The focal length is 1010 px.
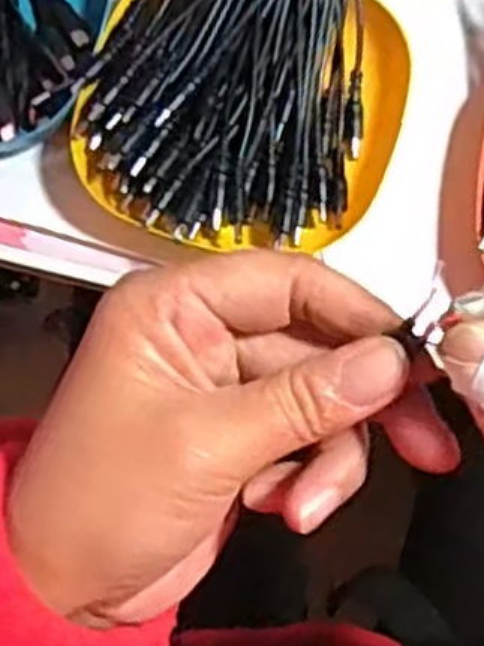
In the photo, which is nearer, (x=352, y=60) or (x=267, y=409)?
(x=267, y=409)

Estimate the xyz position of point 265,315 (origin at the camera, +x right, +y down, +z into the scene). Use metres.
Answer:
(0.006, -0.002, 0.267)

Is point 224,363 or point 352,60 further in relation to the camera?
point 352,60

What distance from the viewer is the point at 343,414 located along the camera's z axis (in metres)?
0.26

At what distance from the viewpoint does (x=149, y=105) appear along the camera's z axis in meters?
0.43

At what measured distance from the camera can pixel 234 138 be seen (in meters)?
0.44

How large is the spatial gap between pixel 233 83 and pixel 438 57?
10.6cm

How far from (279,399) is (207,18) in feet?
0.81

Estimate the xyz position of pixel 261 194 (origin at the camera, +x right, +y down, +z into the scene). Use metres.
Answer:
(0.009, -0.057, 0.443)

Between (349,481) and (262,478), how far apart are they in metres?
0.03

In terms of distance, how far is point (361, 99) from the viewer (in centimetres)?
45.9

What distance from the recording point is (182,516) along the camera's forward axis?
0.830 ft

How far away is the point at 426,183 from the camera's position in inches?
18.27

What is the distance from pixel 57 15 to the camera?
19.34 inches

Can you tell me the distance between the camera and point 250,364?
0.28m

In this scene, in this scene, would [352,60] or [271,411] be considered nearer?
[271,411]

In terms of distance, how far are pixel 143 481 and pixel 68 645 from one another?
0.05 meters

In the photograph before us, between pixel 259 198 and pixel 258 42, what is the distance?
0.227ft

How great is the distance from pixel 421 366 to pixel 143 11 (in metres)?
0.27

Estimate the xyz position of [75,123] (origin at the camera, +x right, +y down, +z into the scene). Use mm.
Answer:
(-73, -88, 445)

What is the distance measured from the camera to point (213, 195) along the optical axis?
0.43m
